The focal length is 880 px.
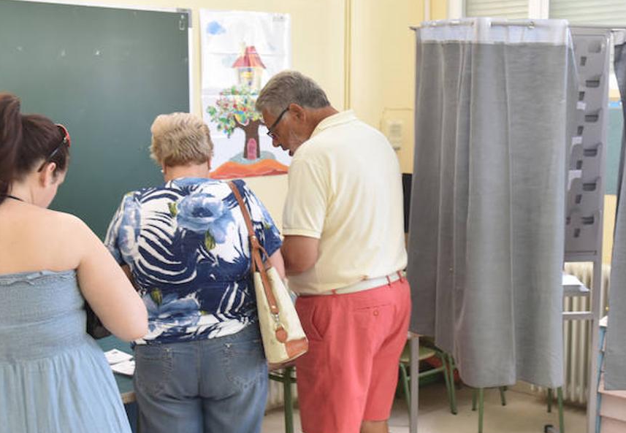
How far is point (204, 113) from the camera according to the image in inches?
146

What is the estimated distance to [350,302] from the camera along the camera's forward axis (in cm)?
257

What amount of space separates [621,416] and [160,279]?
2355mm

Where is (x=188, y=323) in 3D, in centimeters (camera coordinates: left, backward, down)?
(31, -216, 26)

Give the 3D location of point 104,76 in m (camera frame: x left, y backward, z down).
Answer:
(0.80, -3.34, -0.54)

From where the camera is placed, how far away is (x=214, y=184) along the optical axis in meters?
2.17

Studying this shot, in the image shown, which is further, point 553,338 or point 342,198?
point 553,338

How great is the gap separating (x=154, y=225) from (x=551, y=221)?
1.42m

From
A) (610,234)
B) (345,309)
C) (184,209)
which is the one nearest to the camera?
(184,209)

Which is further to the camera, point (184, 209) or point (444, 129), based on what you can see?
point (444, 129)

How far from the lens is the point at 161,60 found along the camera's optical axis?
352 cm

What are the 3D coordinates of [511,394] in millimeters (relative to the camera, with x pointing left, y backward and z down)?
(-1012, -4530, 910)

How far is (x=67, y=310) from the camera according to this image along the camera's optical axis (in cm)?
176

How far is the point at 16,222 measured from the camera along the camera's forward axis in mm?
1689

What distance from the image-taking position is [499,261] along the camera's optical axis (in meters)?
2.93

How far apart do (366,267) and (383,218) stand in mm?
150

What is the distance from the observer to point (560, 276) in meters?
2.96

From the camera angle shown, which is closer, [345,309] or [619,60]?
[345,309]

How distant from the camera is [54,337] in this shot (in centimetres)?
175

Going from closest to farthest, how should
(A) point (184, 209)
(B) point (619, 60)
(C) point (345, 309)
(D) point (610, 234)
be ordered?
(A) point (184, 209) → (C) point (345, 309) → (B) point (619, 60) → (D) point (610, 234)

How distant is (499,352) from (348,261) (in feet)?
2.44

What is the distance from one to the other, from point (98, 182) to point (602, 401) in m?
2.26

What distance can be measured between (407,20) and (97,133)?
1.91 meters
